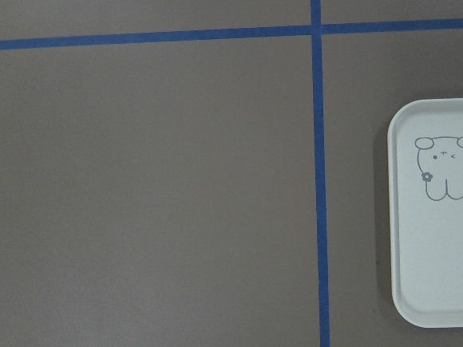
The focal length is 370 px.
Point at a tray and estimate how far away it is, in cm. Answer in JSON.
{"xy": [449, 144], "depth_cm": 35.9}
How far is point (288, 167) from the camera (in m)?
0.369
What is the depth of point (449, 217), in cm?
36.1
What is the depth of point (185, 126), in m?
0.373
